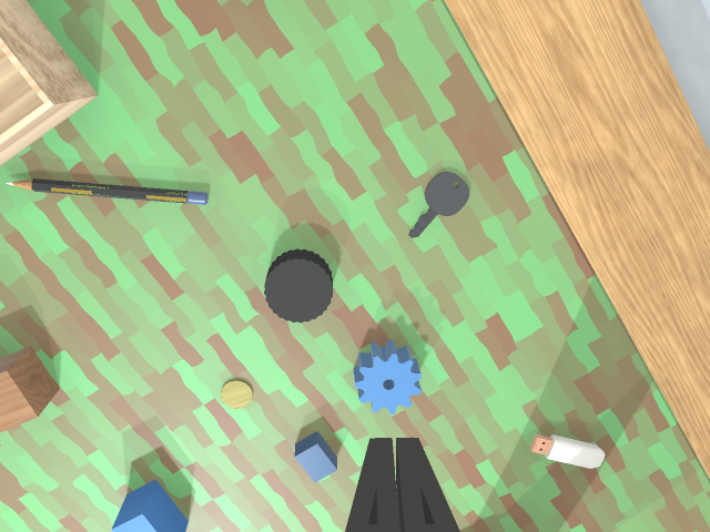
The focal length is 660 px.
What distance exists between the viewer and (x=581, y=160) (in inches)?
40.00

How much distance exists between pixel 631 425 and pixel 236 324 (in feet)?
0.938

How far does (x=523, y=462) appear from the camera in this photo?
472mm

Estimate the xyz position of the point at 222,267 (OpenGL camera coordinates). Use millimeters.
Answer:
(-84, -1, -416)

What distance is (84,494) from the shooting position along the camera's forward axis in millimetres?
464

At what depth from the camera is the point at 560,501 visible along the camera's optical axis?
0.484m

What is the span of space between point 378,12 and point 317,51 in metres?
0.041

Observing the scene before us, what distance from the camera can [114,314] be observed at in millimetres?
422

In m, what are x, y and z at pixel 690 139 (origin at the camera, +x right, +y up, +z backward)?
(0.517, 0.196, -1.014)

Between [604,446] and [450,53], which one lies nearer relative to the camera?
[450,53]

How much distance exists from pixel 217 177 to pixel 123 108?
0.066 metres

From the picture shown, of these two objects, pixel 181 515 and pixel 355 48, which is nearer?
pixel 355 48

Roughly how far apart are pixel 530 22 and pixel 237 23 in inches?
27.35

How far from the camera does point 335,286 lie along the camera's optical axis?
423 mm

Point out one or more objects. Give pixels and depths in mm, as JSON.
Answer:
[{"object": "coin", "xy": [236, 394], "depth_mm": 442}, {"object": "key", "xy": [442, 200], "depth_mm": 405}, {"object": "block", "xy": [315, 457], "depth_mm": 444}, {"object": "pencil", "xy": [113, 191], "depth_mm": 390}, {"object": "USB stick", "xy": [568, 450], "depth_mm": 459}, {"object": "cap", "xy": [298, 286], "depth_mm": 401}]

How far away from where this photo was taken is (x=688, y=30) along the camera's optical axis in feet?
2.864

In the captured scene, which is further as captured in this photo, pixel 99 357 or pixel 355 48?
pixel 99 357

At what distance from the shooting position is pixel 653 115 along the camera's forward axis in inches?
39.36
